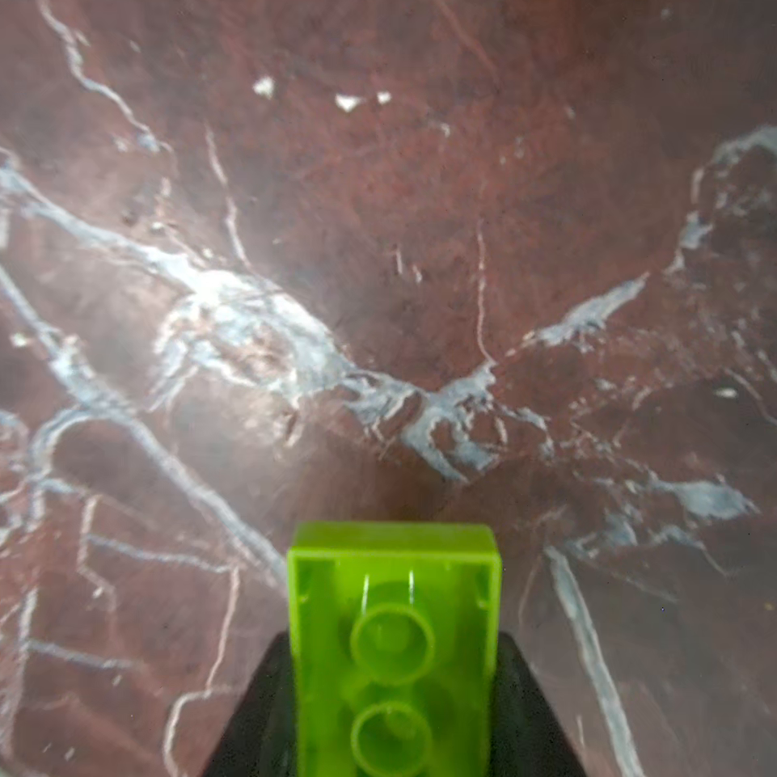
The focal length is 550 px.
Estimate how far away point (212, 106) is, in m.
0.100
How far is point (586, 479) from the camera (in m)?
0.112
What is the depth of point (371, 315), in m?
0.107
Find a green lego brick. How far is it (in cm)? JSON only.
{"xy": [394, 589], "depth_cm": 8.2}
